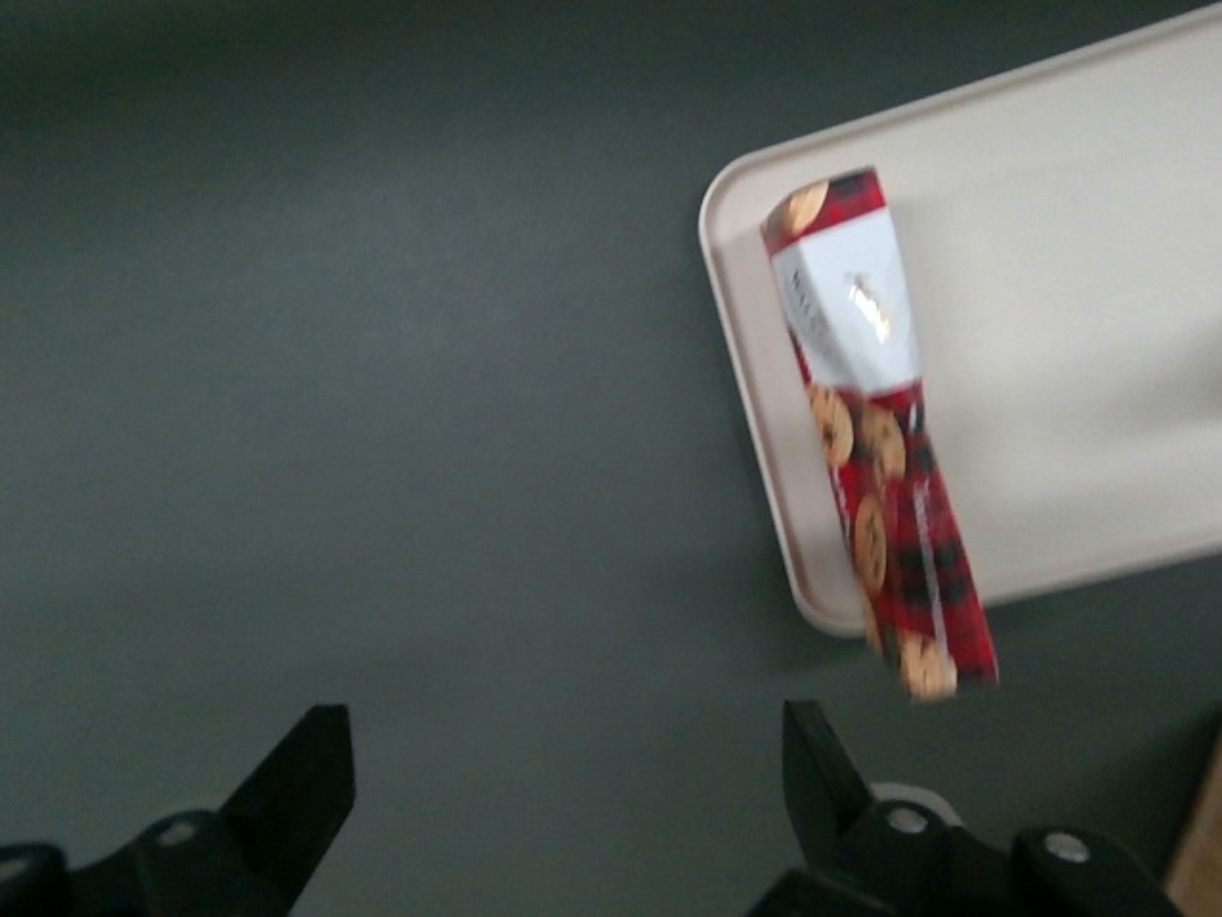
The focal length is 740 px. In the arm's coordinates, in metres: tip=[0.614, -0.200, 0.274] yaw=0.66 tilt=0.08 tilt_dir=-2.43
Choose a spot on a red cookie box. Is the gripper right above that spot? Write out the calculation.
Red cookie box: pixel (879, 440)
Going straight down, the gripper lands at: (632, 481)
Gap right in the picture ≈ 0.115 m
Gap up in the picture ≈ 0.035 m
Picture right, in the arm's axes = (cos(yaw), sin(yaw)) = (cos(0.66), sin(0.66)) = (0.790, 0.613)
Picture up, in the arm's axes = (-sin(yaw), cos(yaw)) = (-0.613, 0.790)
Move = gap right × picture right + gap up × picture up = 0.115 × (0.790, 0.613) + 0.035 × (-0.613, 0.790) = (0.069, 0.098) m
Goal = tip + move = (0.614, -0.200) + (0.069, 0.098) = (0.683, -0.102) m
Length of the move = √(0.069² + 0.098²) = 0.120 m
Lined up (within 0.02 m)? 0.120 ≥ 0.02, so no
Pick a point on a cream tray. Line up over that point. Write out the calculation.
Cream tray: pixel (1087, 268)
Going straight down, the gripper lands at: (632, 481)
Gap right in the picture ≈ 0.239 m
Gap up in the picture ≈ 0.114 m
Picture right, in the arm's axes = (cos(yaw), sin(yaw)) = (cos(0.66), sin(0.66)) = (0.790, 0.613)
Picture up, in the arm's axes = (-sin(yaw), cos(yaw)) = (-0.613, 0.790)
Move = gap right × picture right + gap up × picture up = 0.239 × (0.790, 0.613) + 0.114 × (-0.613, 0.790) = (0.119, 0.237) m
Goal = tip + move = (0.614, -0.200) + (0.119, 0.237) = (0.733, 0.037) m
Length of the move = √(0.119² + 0.237²) = 0.265 m
Already lined up (within 0.02 m)? 0.265 ≥ 0.02, so no
